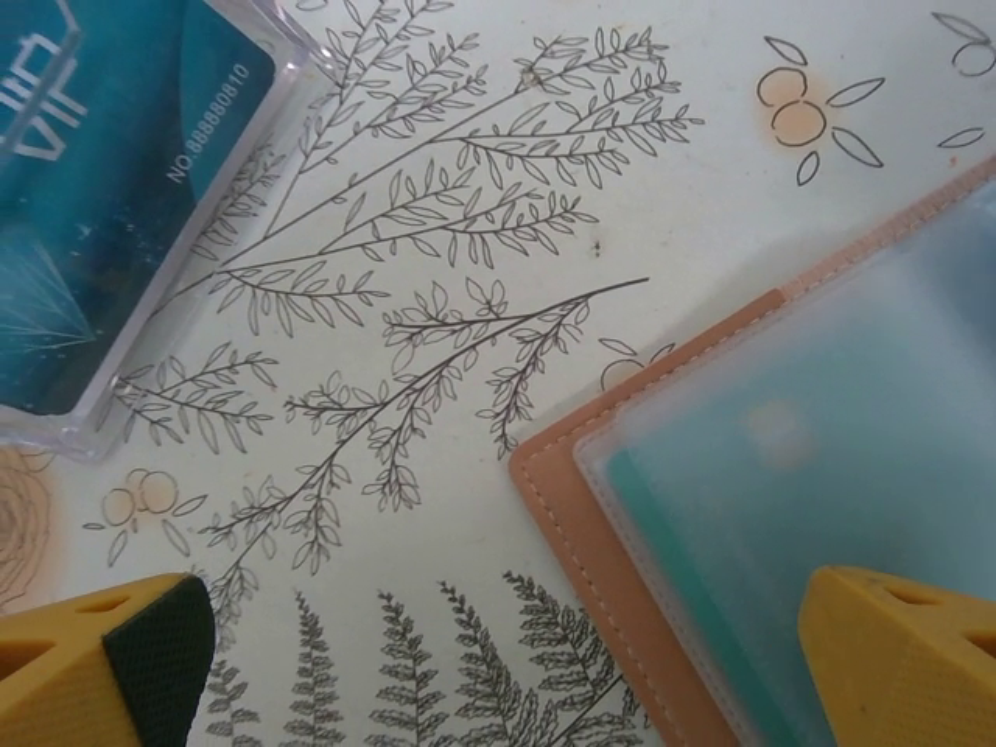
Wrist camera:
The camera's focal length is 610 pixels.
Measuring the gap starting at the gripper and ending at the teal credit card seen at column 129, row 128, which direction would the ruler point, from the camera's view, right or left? Left
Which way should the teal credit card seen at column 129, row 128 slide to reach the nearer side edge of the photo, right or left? Left
